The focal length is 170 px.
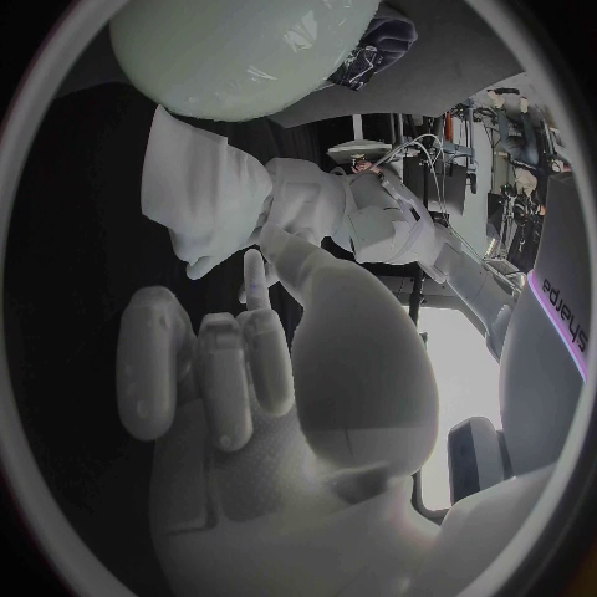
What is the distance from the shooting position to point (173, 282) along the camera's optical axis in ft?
1.68

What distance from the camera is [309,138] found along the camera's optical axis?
6.271 feet

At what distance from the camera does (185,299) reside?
0.57 meters

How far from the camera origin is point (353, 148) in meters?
1.23

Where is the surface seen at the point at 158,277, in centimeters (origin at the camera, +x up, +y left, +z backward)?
(5.5, 45.4, -45.2)

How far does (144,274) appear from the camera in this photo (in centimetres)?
40.1

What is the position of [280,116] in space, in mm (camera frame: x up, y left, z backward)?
(498, 45, -440)

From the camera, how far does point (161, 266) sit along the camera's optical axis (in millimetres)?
457

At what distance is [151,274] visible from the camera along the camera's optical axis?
1.391 ft

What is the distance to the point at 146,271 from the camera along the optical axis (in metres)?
0.41

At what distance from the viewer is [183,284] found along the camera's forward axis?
0.55m
